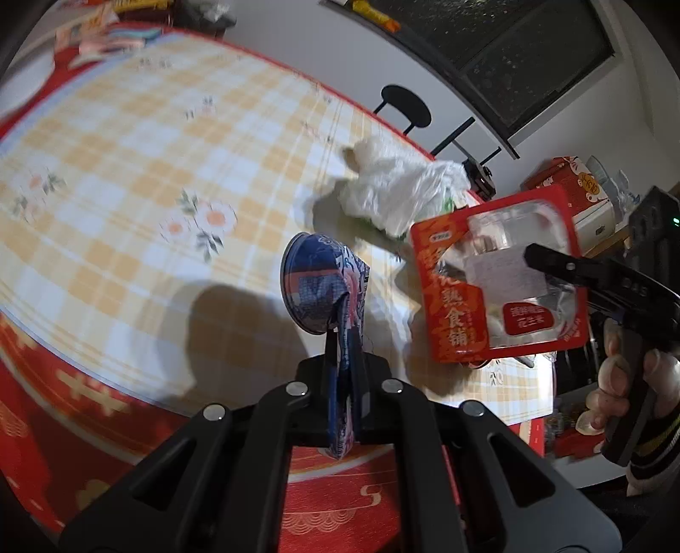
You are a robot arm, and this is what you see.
The distance between the camera and the wrapper seen at 327,293 comes out to 10.8 cm.
The distance of the wrapper seen at 327,293 from pixel 424,326 is about 22.2 cm.
Ranking pixel 528,440 and pixel 399,73 by depth, the farther comes out as pixel 399,73.
The distance from pixel 361,160 to pixel 344,83 is 105.8 cm.
Measured in 3D, the distance from pixel 248,135 to pixel 528,440 is 70.1 cm.
Between pixel 424,326 and pixel 344,83, the one more in the foreground is pixel 424,326.
In camera coordinates, pixel 199,363 has a depth of 15.2 cm.
Relative to the camera, pixel 361,160 sits at a depth of 34.9 cm.
